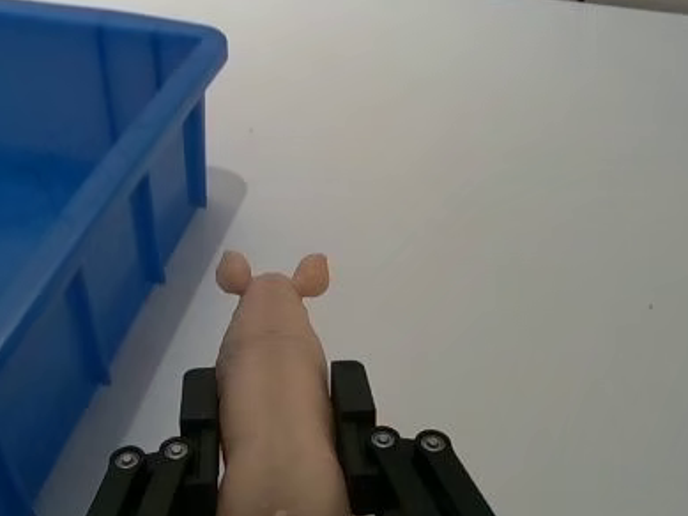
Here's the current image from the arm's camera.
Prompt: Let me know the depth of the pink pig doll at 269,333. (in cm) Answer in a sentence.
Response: Relative to the camera, the pink pig doll at 269,333 sits at a depth of 17.0 cm.

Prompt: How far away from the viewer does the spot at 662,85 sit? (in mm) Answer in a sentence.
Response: The camera sees the spot at 662,85 at a depth of 405 mm.

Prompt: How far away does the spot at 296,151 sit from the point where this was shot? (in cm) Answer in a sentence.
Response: The camera sees the spot at 296,151 at a depth of 33.0 cm.

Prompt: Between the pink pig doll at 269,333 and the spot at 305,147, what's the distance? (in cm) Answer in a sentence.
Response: The distance from the pink pig doll at 269,333 to the spot at 305,147 is 17.7 cm.

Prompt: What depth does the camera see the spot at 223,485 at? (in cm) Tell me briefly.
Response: The spot at 223,485 is at a depth of 14.5 cm.

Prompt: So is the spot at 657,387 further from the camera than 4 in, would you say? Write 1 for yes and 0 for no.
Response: 1

